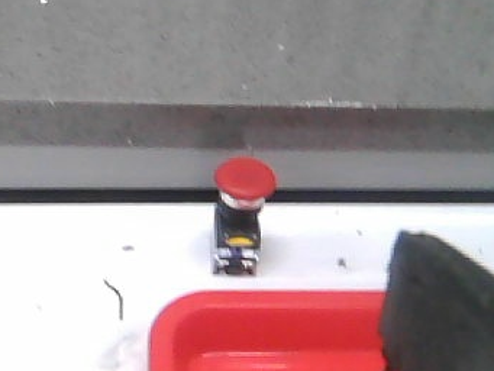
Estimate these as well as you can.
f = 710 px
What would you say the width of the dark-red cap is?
That'd be about 1.5 inches.
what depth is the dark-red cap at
About 17.8 inches from the camera.
